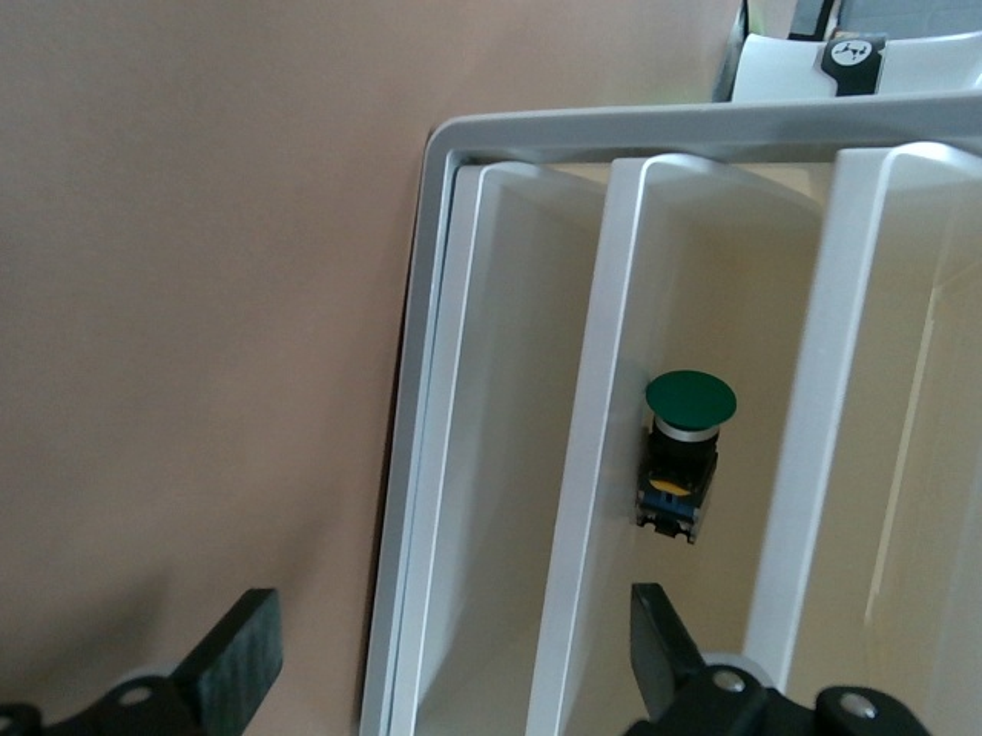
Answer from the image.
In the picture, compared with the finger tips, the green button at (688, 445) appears higher.
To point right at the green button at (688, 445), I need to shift 9.4 centimetres to the right and 2.3 centimetres up.
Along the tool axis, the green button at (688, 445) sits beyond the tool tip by 9.7 centimetres.
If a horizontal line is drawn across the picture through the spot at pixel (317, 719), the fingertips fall above it.
